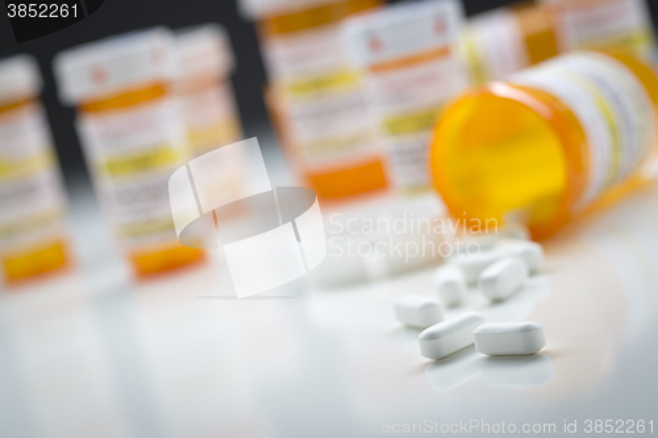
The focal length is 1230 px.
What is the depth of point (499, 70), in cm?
45.2
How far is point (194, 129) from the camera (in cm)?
46.6
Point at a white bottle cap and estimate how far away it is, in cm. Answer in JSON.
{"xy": [113, 65], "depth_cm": 38.6}
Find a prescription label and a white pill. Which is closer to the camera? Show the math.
Prescription label: pixel (136, 169), depth ~ 39.3 cm
White pill: pixel (509, 338), depth ~ 27.9 cm
Compare the depths: 27.9 < 39.3
Closer to the camera: white pill
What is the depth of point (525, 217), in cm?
35.5
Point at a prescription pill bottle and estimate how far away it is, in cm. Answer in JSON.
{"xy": [130, 138], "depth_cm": 39.1}
